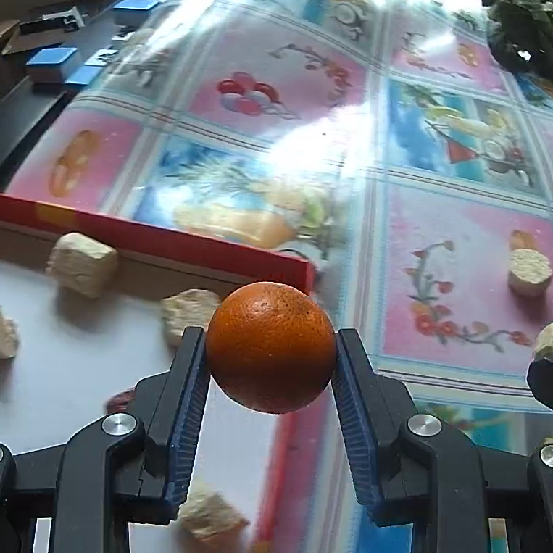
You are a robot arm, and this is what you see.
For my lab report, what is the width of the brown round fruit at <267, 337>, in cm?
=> About 3.2 centimeters
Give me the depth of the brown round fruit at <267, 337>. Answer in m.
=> About 0.103 meters
